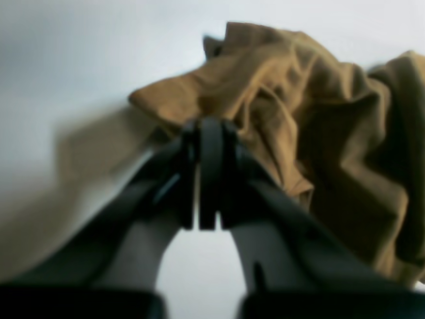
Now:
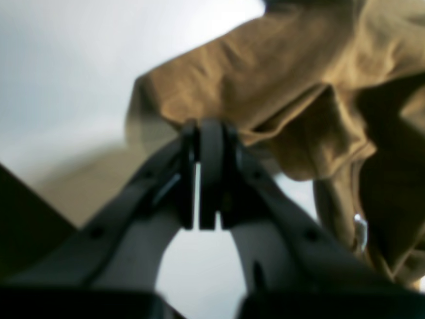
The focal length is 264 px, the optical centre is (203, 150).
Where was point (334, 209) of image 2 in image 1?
hidden
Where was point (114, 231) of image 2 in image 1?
on the gripper
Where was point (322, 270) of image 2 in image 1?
on the gripper
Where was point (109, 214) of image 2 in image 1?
on the gripper
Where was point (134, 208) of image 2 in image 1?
on the gripper
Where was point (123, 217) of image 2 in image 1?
on the gripper
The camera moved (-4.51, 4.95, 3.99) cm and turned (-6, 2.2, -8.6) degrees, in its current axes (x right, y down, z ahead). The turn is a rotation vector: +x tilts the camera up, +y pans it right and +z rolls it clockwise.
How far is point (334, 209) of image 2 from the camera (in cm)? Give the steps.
In image 1: hidden, so can't triangulate
Depth by eye ~ 20.2 cm
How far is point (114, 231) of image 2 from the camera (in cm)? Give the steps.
In image 1: it moves with the camera, so can't triangulate
Depth by eye ~ 6.3 cm
